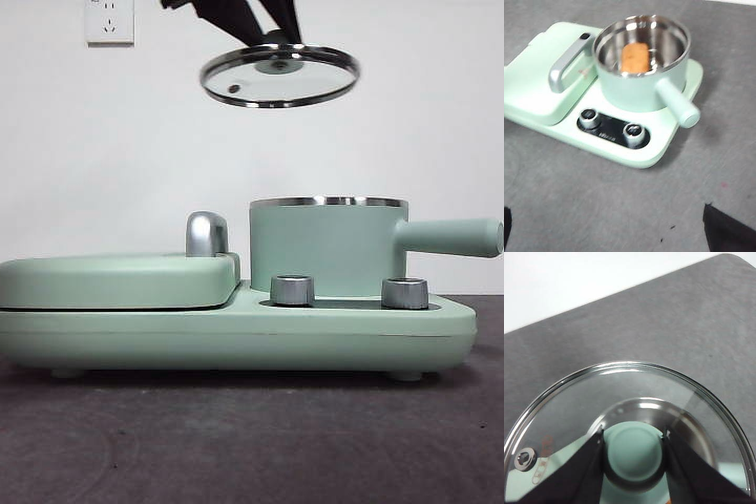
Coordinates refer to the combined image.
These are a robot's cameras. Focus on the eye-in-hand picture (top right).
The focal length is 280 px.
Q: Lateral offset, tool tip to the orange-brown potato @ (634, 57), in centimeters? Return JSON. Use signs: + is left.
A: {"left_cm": -4.3}
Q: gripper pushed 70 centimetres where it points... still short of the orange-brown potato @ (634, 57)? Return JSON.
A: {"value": false}
